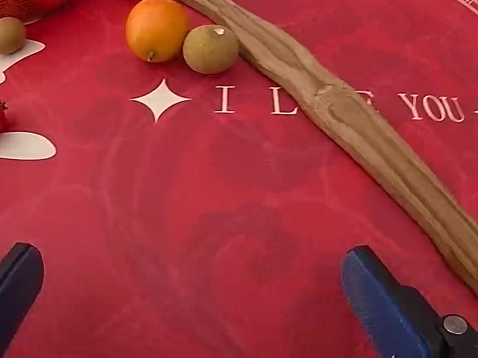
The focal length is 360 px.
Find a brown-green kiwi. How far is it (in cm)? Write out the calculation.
Position in the image: (210, 48)
Edge pixels: (182, 50), (239, 50)
Apparent span = 239 - 182 = 57 px
Real span: about 2.8 cm
Distance = focal length * real span / apparent span = 360 * 2.8 / 57 = 17.7 cm
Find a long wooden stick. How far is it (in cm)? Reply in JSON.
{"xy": [350, 118], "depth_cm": 15.0}
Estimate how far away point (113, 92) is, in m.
0.183
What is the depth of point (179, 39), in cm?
17.6
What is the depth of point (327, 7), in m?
0.218
